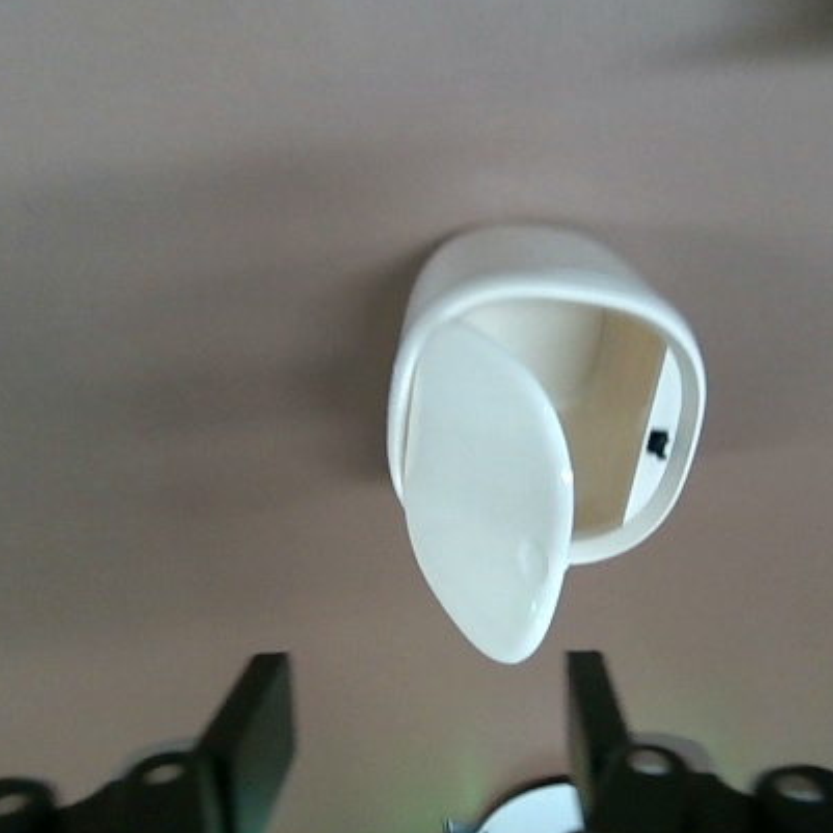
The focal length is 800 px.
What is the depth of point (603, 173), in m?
0.427
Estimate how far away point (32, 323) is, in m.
0.446
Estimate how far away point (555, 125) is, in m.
0.416
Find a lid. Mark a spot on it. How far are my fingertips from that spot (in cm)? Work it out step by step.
Where the fingertips would meet: at (434, 667), depth ≈ 15.5 cm
Lid: at (487, 472), depth ≈ 31.5 cm
Forward = object depth - fingertip depth = 31.5 - 15.5 = 16.0 cm
Right of the fingertips ≈ 1.1 cm
Down from the fingertips ≈ -2.2 cm
Distance = sqrt(forward^2 + right^2 + down^2) = sqrt(16.0^2 + 1.1^2 + (-2.2)^2) = 16.2 cm
